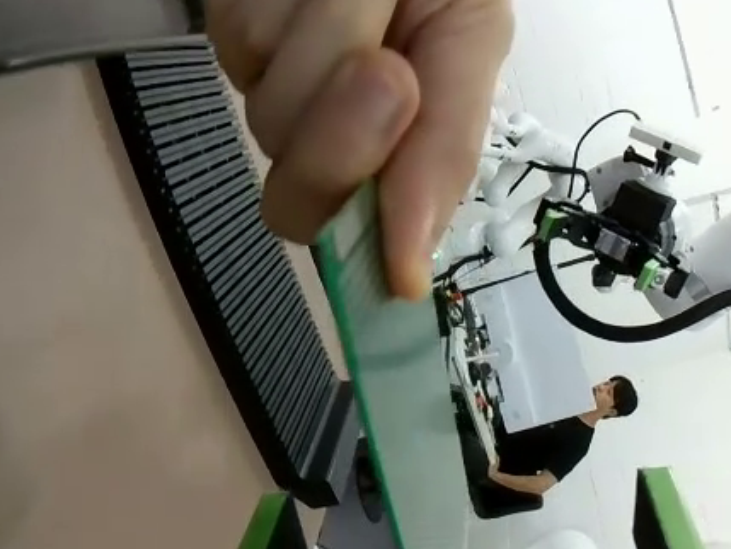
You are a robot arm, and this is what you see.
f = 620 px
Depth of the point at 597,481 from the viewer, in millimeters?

About 3961 mm.

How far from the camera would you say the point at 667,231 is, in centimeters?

About 58.5 cm.

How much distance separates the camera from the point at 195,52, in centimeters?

About 53.6 cm.

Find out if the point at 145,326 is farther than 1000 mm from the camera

No.

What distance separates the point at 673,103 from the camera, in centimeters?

About 390.3 cm.

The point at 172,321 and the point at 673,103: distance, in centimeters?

About 435.3 cm.

